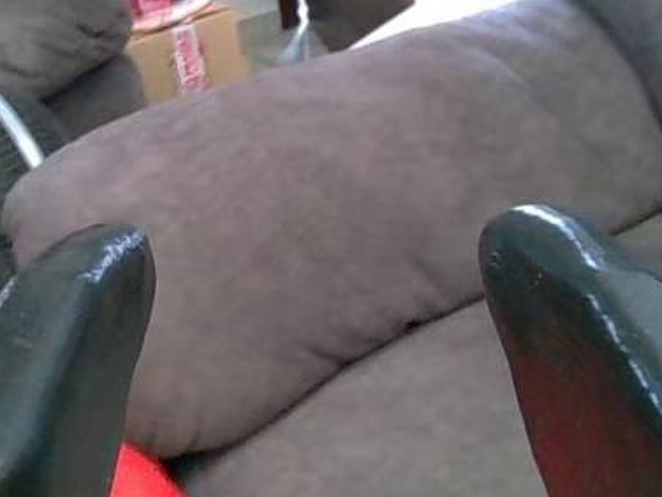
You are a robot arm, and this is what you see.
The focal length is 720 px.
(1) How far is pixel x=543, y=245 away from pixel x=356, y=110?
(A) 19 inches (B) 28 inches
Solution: (A) 19 inches
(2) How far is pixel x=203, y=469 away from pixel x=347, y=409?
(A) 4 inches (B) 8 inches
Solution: (A) 4 inches
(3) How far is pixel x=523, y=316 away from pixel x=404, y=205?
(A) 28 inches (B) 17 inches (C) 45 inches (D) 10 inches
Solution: (B) 17 inches
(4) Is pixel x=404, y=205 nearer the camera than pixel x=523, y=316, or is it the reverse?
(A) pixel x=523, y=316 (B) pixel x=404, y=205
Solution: (A) pixel x=523, y=316
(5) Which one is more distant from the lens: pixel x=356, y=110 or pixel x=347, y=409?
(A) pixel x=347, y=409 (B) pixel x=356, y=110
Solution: (B) pixel x=356, y=110
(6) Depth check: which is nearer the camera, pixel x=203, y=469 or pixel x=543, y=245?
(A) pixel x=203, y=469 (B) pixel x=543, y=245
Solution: (B) pixel x=543, y=245
